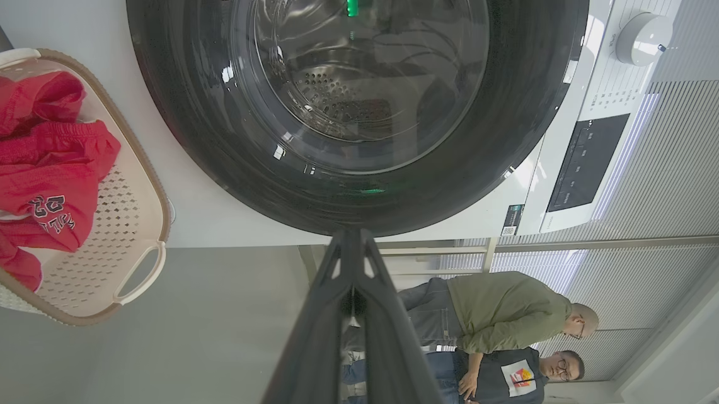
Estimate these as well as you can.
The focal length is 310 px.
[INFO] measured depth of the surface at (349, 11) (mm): 361
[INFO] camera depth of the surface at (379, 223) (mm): 441
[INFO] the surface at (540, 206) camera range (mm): 490
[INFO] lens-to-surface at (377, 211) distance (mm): 438
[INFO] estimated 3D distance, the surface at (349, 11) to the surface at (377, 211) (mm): 262
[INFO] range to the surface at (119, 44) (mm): 339
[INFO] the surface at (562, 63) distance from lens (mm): 303
